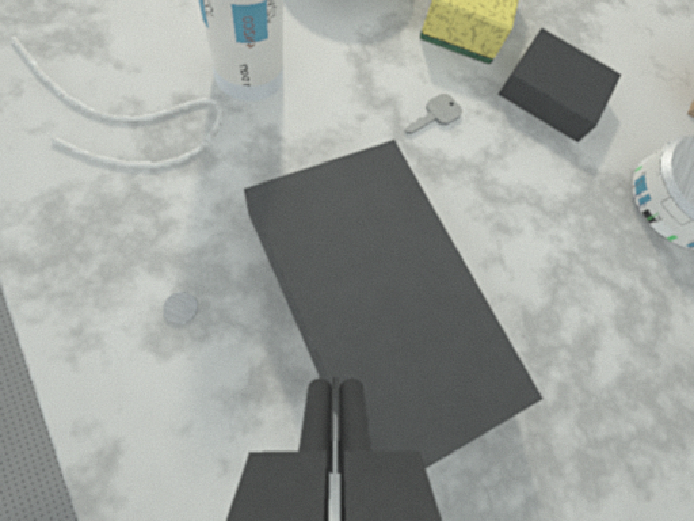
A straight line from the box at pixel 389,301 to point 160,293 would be 138mm long.
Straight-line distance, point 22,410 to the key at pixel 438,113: 1089mm.
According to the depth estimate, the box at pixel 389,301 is 228mm from the camera.
